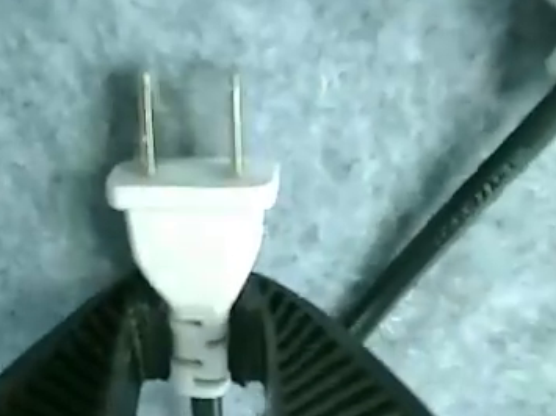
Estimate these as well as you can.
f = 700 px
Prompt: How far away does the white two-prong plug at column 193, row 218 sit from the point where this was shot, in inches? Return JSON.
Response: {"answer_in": 3.7}

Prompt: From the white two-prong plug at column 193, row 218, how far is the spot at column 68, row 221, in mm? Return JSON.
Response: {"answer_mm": 21}

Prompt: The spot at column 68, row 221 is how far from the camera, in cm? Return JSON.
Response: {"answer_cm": 10.3}

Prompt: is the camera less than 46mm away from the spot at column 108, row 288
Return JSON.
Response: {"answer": false}

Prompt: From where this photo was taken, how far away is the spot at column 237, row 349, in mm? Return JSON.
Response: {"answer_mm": 108}

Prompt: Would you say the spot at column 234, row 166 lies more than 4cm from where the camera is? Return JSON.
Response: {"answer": true}

